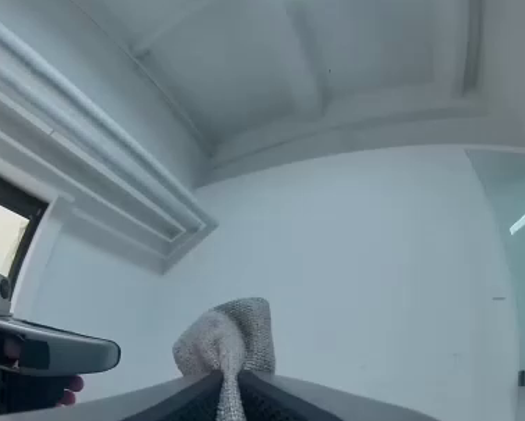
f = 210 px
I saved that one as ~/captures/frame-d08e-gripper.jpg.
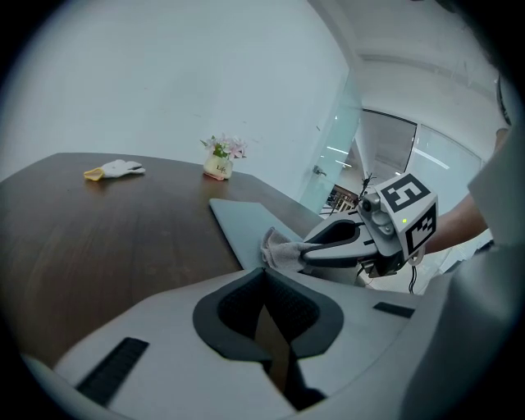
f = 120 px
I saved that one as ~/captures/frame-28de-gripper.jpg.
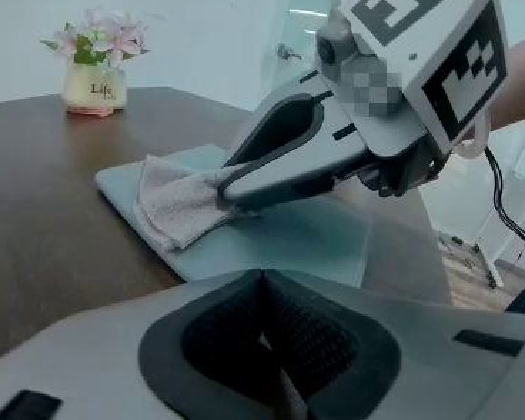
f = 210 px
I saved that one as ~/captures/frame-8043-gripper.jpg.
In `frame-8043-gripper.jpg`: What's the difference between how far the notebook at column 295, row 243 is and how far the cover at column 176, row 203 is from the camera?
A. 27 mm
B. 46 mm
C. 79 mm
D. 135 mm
A.
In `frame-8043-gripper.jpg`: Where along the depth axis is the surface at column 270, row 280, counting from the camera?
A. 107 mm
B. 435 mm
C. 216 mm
A.
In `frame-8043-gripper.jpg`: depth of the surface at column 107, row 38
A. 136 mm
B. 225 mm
B.
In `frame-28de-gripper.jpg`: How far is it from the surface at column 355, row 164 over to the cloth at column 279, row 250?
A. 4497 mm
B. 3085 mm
A.
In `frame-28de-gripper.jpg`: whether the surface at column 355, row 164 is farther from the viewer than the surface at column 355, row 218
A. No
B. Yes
B.
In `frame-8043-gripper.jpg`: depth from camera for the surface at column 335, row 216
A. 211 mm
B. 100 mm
A.
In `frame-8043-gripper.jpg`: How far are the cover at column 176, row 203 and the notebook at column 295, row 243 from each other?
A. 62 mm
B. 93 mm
B.
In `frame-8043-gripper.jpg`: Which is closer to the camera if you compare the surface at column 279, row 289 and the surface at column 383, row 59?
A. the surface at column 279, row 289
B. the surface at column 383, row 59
B.
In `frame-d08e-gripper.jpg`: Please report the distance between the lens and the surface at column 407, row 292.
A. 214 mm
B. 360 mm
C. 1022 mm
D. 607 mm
C.
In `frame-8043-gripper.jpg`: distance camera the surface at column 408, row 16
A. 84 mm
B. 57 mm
B.
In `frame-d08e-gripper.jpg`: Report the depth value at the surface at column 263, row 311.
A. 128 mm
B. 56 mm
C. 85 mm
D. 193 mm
A.
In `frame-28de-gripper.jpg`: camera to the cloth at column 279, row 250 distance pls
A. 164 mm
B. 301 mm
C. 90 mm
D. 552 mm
A.
